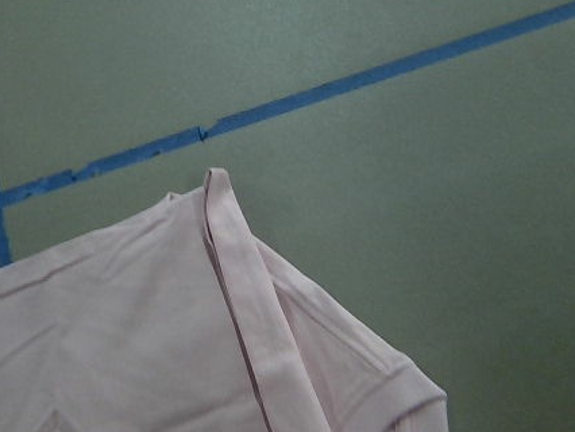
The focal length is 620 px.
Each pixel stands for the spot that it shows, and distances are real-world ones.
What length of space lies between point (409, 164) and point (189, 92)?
13.4cm

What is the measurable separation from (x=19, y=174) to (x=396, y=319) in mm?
224

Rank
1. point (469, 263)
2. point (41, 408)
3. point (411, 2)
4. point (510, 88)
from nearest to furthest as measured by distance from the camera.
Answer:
point (41, 408), point (469, 263), point (510, 88), point (411, 2)

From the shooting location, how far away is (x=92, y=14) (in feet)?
1.29

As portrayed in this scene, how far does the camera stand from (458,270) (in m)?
0.33

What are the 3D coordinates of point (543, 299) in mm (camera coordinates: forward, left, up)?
(323, -128, -42)

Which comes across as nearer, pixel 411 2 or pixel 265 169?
pixel 265 169

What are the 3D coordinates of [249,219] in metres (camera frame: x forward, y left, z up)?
(0.339, 0.021, -0.002)

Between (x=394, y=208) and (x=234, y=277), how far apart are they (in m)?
0.09

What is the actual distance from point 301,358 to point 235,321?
0.124 ft

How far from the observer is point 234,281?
0.32 meters

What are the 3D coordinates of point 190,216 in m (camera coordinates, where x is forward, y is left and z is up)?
(0.333, 0.052, 0.000)

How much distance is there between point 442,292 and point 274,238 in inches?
3.55

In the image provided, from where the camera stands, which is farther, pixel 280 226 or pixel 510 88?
pixel 510 88

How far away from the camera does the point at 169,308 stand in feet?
1.04

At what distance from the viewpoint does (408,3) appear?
395mm

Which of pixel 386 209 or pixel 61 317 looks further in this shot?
pixel 386 209

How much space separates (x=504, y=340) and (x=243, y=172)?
0.16m

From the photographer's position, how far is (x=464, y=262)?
331 mm

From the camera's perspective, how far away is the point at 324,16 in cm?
39.2

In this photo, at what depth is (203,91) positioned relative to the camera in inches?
14.56

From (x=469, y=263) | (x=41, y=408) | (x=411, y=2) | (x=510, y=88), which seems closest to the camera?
(x=41, y=408)

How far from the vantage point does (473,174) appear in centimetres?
35.0
